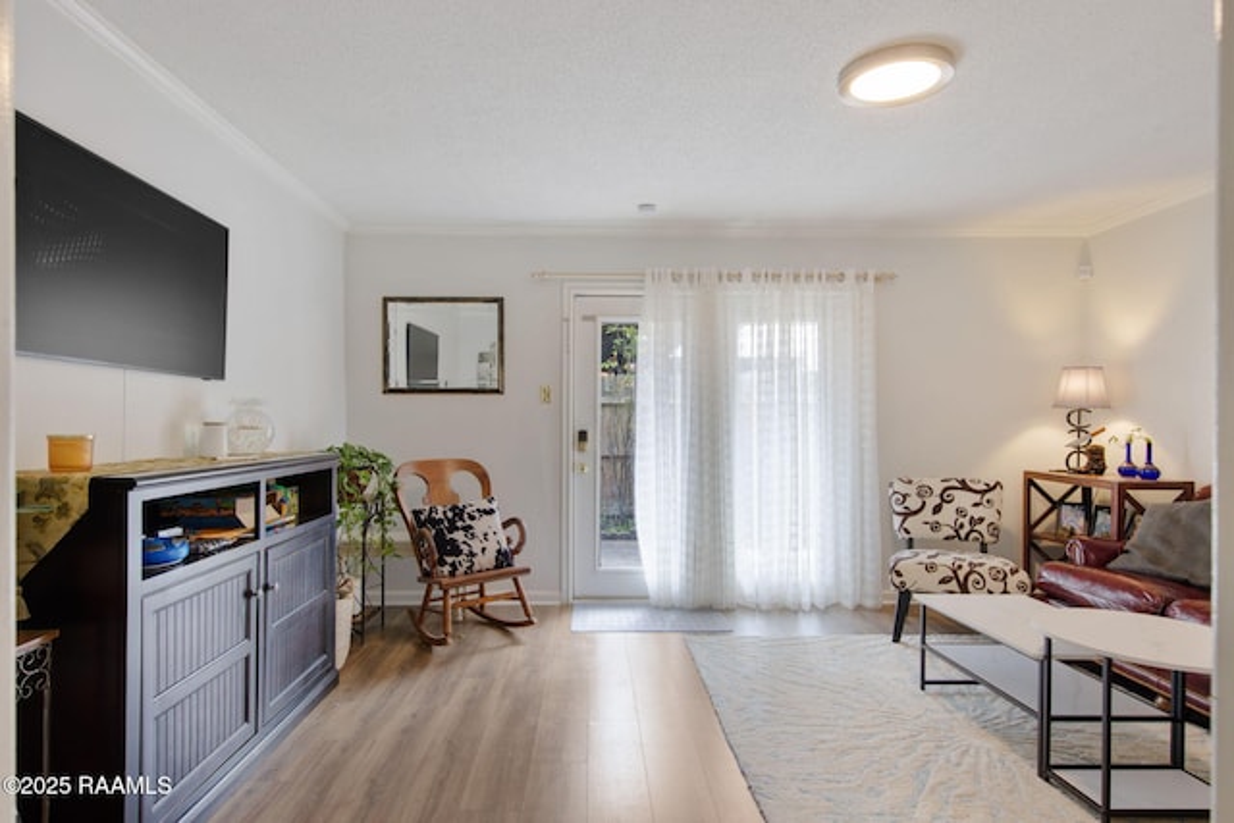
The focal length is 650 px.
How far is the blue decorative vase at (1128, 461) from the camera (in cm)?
349.0
